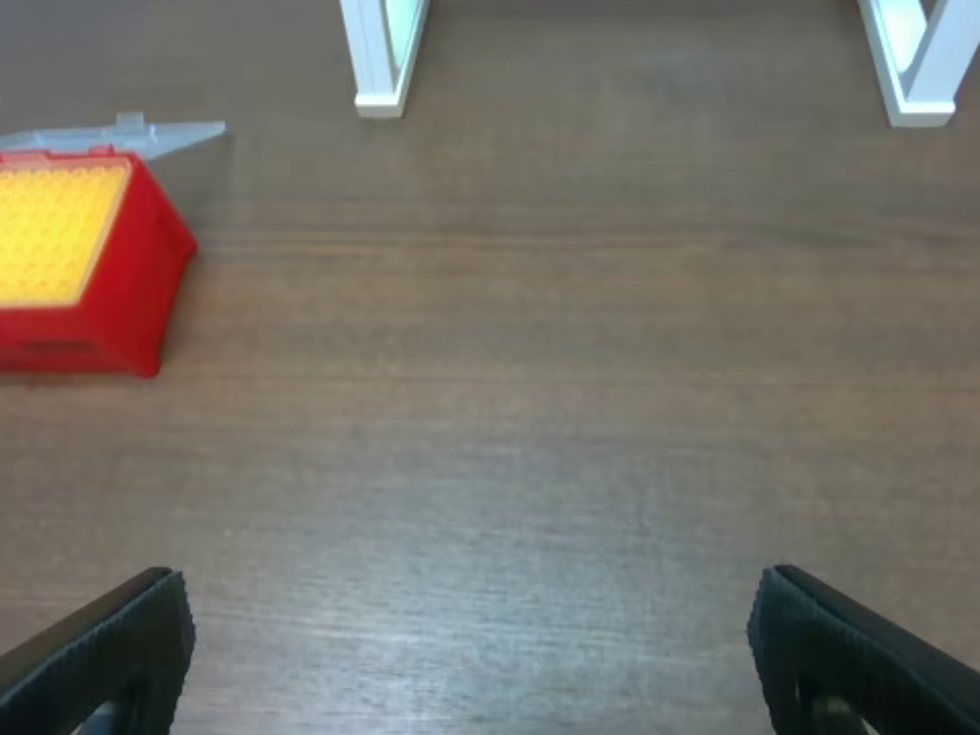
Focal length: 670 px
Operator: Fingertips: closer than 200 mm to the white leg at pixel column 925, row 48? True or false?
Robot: false
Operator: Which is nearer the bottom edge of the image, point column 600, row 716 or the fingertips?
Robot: point column 600, row 716
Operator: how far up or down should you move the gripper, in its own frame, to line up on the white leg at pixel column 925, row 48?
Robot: up: 60 mm
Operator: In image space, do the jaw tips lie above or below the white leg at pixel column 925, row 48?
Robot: below
